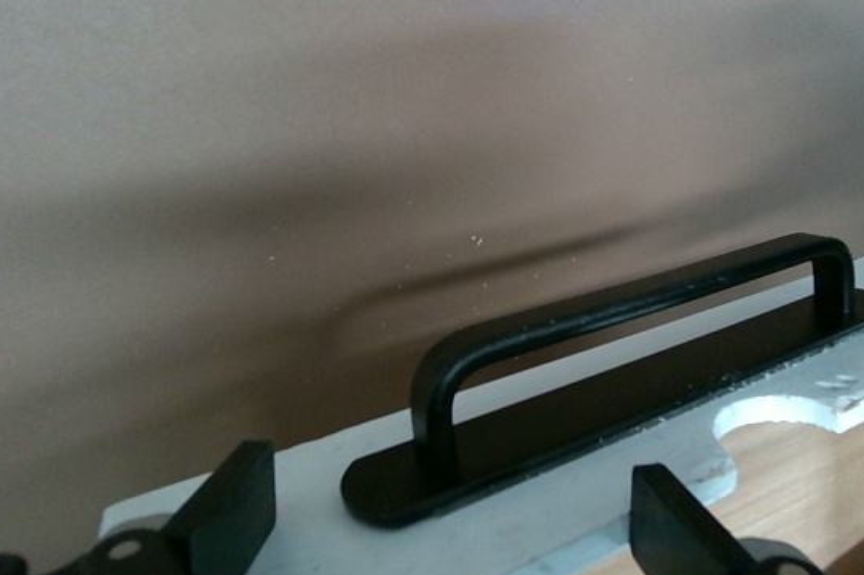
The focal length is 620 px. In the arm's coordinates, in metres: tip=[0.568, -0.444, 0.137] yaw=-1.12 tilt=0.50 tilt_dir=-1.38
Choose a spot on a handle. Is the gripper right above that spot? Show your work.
Handle: pixel (458, 355)
Spot straight below the gripper: (458, 456)
Error right in the image ≈ 0.004 m
Error up in the image ≈ 0.025 m
Image right, in the arm's axes = (cos(yaw), sin(yaw)) = (cos(-1.12), sin(-1.12)) = (0.436, -0.900)
Image up, in the arm's axes = (-sin(yaw), cos(yaw)) = (0.900, 0.436)
Move = error right × image right + error up × image up = 0.004 × (0.436, -0.900) + 0.025 × (0.900, 0.436) = (0.024, 0.007) m
New position = tip + move = (0.568, -0.444) + (0.024, 0.007) = (0.592, -0.437) m
Distance to move = √(0.024² + 0.007²) = 0.025 m
Lined up (within 0.02 m)? 0.025 ≥ 0.02, so no
